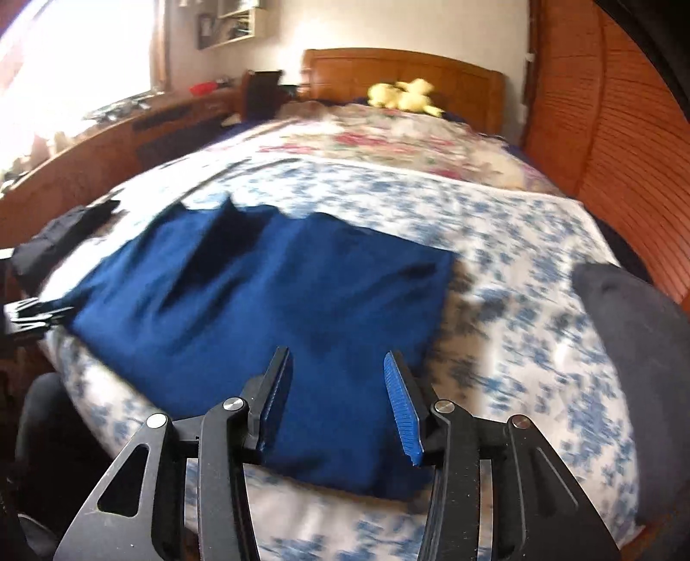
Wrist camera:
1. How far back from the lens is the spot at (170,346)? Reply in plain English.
Depth: 21.5 centimeters.
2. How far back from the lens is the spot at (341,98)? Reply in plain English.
Depth: 152.9 centimeters.
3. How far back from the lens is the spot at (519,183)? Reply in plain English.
Depth: 57.8 centimeters.
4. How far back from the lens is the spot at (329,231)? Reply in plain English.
Depth: 36.6 centimeters.
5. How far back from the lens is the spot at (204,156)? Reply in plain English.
Depth: 78.8 centimeters.
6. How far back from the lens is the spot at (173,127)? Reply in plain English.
Depth: 114.7 centimeters.
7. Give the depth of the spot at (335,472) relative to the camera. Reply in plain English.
14.6 centimeters from the camera.
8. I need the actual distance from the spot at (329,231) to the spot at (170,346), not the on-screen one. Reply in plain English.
They're about 25.1 centimeters apart.
